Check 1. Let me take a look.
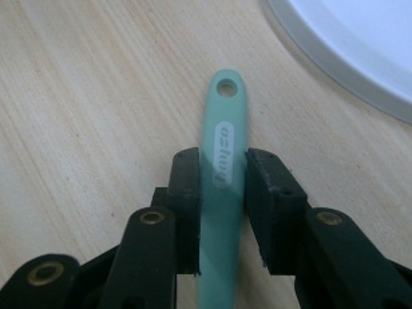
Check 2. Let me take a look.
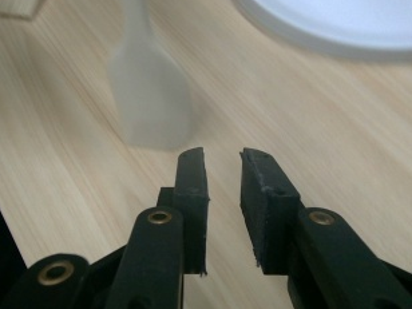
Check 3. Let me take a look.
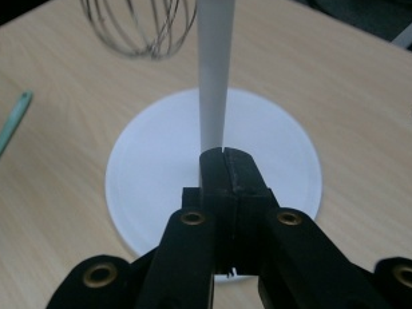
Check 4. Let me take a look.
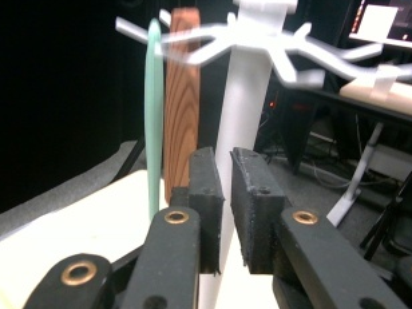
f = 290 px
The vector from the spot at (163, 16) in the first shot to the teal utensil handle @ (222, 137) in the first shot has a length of seven centimetres.
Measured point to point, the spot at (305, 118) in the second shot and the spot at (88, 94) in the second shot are thirteen centimetres apart.
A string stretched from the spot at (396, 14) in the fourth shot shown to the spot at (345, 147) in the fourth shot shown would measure ninety-six centimetres.
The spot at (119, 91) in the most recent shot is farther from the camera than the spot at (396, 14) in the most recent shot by thirty-six centimetres.
